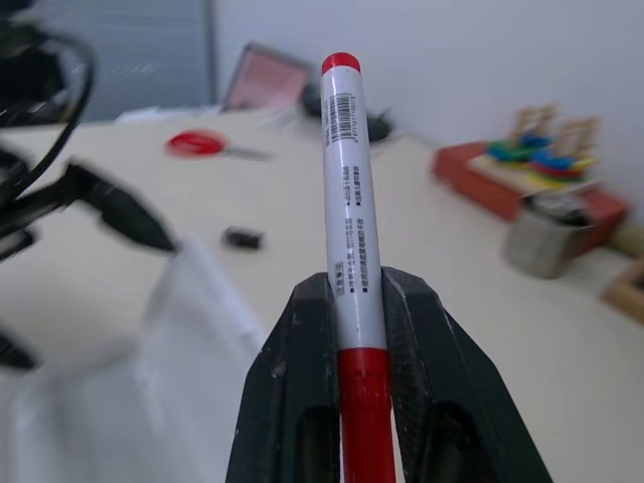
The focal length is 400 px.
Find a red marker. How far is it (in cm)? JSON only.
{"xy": [349, 206], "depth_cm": 10.2}
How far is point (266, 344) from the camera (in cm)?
7.2
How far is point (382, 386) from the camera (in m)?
0.08
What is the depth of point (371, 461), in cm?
7.8
